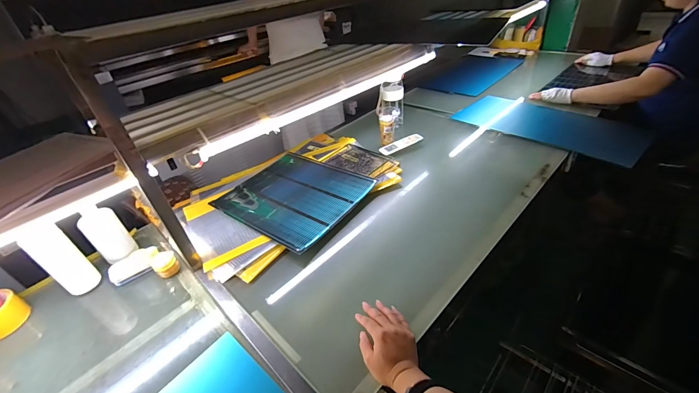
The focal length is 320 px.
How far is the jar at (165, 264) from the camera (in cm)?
76.8
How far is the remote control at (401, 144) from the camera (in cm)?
113.8
